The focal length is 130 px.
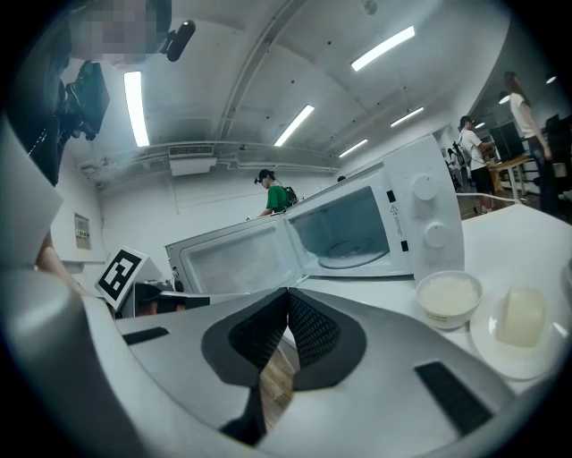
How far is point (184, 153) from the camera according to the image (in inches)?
87.73

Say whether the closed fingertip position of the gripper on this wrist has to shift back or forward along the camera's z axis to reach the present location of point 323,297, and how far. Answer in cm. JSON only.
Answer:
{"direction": "back", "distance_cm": 2.1}

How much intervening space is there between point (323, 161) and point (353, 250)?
5887 millimetres

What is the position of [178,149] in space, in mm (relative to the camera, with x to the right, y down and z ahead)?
(-2203, -1492, 2071)

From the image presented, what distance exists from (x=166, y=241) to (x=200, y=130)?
2485 mm

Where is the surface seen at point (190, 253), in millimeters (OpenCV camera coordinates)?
(-234, 73, 281)

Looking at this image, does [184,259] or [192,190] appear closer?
[184,259]

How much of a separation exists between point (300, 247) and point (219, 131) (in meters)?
3.430

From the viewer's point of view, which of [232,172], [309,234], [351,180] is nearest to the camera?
[351,180]

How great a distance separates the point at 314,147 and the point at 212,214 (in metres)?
4.487

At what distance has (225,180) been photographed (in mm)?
3286

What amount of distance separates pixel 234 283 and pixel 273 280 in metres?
0.116

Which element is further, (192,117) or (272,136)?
(272,136)

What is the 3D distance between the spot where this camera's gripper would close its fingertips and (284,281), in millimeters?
322

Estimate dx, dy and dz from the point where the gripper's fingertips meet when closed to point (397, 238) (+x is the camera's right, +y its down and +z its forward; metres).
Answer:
(0.224, -0.024, 0.116)

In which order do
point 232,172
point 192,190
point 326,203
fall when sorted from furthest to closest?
point 232,172 > point 192,190 > point 326,203

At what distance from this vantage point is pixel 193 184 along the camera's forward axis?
2.815 m

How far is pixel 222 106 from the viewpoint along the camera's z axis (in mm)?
1963

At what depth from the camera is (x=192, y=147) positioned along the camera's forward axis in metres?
2.227

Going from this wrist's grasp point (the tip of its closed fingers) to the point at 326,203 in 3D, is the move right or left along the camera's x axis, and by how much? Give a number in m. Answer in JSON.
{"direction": "right", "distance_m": 0.105}

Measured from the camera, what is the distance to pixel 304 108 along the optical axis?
2.115 metres

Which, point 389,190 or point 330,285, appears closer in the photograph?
point 389,190

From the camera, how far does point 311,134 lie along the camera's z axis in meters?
4.080

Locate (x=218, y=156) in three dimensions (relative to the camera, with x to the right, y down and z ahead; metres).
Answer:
(-1.680, -1.628, 2.881)

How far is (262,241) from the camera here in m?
0.401

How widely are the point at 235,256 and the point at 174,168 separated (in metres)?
3.305

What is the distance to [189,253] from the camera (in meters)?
0.278
